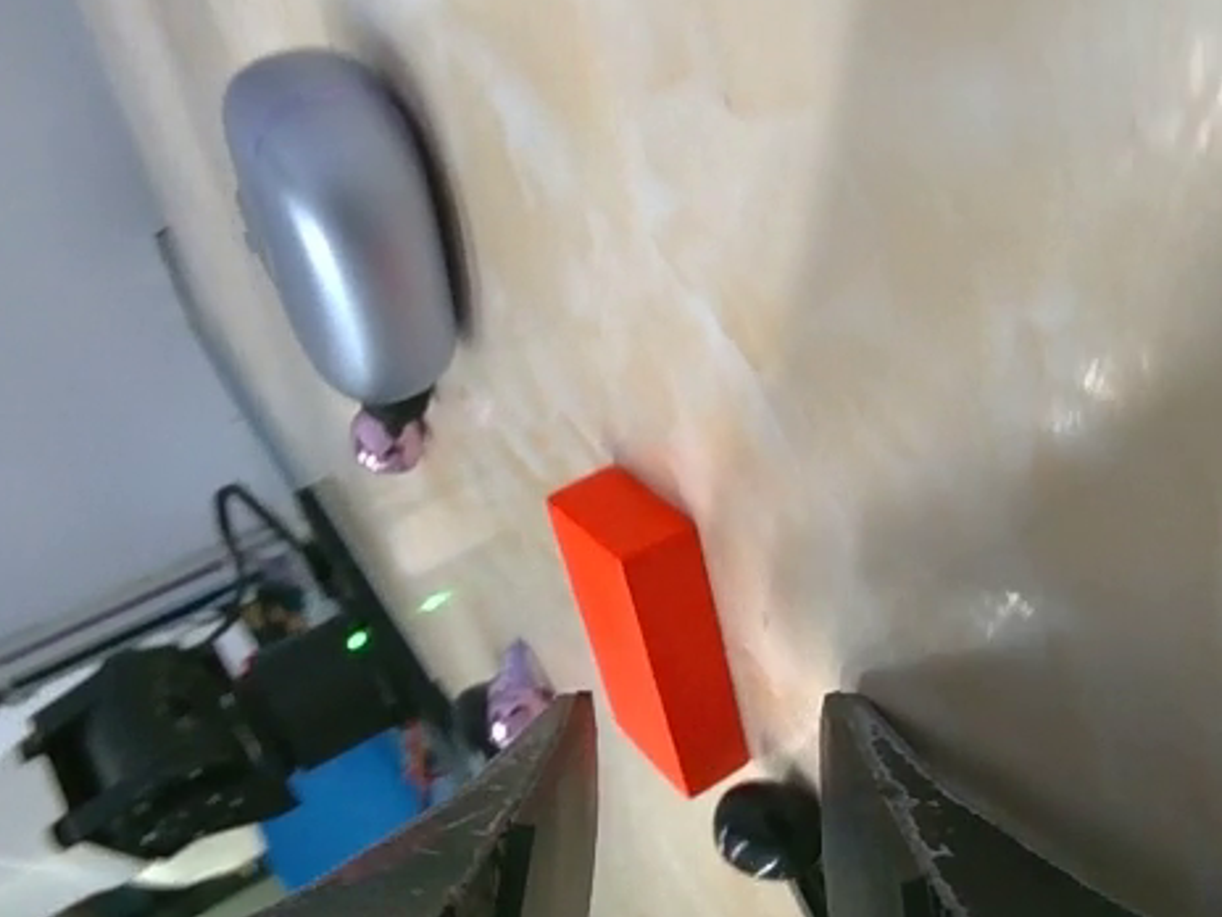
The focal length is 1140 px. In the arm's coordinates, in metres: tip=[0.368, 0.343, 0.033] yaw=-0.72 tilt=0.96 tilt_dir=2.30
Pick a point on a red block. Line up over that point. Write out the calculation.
Red block: at (649, 623)
Going straight down, the gripper lands at: (807, 660)
Offset right in the picture ≈ -0.023 m
Offset up in the picture ≈ -0.007 m (measured in the arm's xy plane; from this camera angle, the point appears above the landing spot)
Picture right, in the arm's axes = (cos(yaw), sin(yaw)) = (cos(-0.72), sin(-0.72)) = (0.752, -0.659)
Picture up, in the arm's axes = (-sin(yaw), cos(yaw)) = (0.659, 0.752)
Move = offset right × picture right + offset up × picture up = -0.023 × (0.752, -0.659) + (-0.007) × (0.659, 0.752) = (-0.022, 0.010) m
Target = tip + move = (0.368, 0.343) + (-0.022, 0.010) = (0.346, 0.353) m
Distance to move = √((-0.022)² + 0.010²) = 0.024 m
Lined up already (within 0.02 m)? 0.024 ≥ 0.02, so no
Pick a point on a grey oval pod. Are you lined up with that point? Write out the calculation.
Grey oval pod: at (338, 217)
Going straight down, the gripper lands at: (807, 660)
Offset right in the picture ≈ -0.095 m
Offset up in the picture ≈ 0.031 m
Picture right, in the arm's axes = (cos(yaw), sin(yaw)) = (cos(-0.72), sin(-0.72)) = (0.752, -0.659)
Picture up, in the arm's axes = (-sin(yaw), cos(yaw)) = (0.659, 0.752)
Move = offset right × picture right + offset up × picture up = -0.095 × (0.752, -0.659) + 0.031 × (0.659, 0.752) = (-0.051, 0.086) m
Target = tip + move = (0.368, 0.343) + (-0.051, 0.086) = (0.317, 0.429) m
Distance to move = √((-0.051)² + 0.086²) = 0.100 m
Lined up (within 0.02 m)? 0.100 ≥ 0.02, so no
